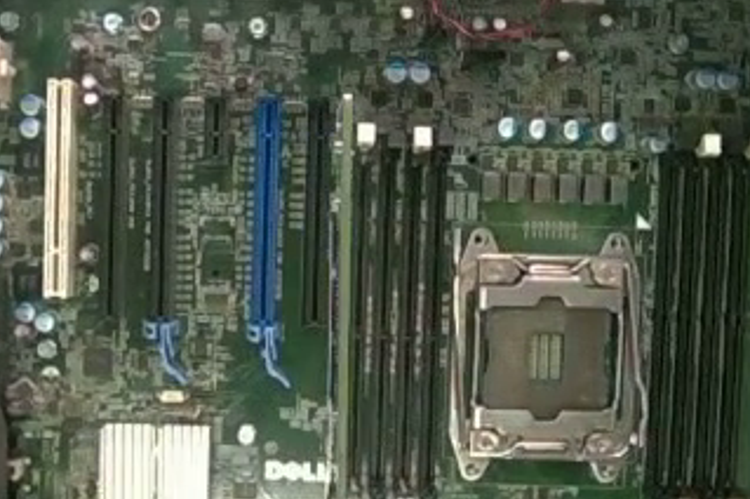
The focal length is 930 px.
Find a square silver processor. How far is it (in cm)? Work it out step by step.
Pixel: (548, 387)
Endpoints: (543, 257), (550, 457)
Apparent size = √((550 - 543)² + (457 - 257)²) = 200 px
Actual size ≈ 8.1 cm
Distance from the camera = focal length · actual size / apparent size = 930 · 8.1 / 200 = 37.7 cm
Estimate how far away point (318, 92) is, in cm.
37.5
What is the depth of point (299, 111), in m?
0.375
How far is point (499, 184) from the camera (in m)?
0.369
